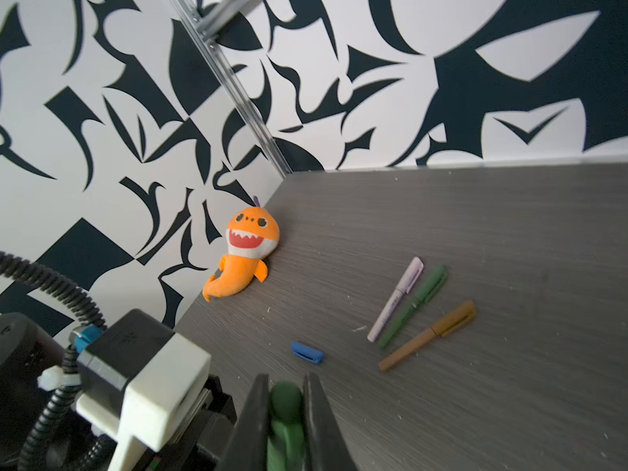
(1) Which way is the brown pen at column 455, row 319 from the fingertips, left or right, and how far (inches)? A rough figure will do. Tell me briefly.
Solution: That's 8 in right.
(2) What distance separates the green pen at column 436, row 277 from the camera (inches)? A rough figure will do. Tell me briefly.
Solution: It's 15 in away.
(3) how far from the blue pen cap at column 309, row 354 are the gripper tips right now
Answer in inches. A rough figure will do. Tell me briefly.
Solution: The blue pen cap at column 309, row 354 is 13 in away.
(4) What lateral offset do the fingertips have to make up to be aligned with the green pen at column 436, row 277 (inches)? A rough figure will do. Tell me briefly.
Solution: Roughly 8 in right for the green pen at column 436, row 277.
(5) Does the TCP fall short of the brown pen at column 455, row 319 after 4 in along its heading? (yes/no)
Solution: Yes
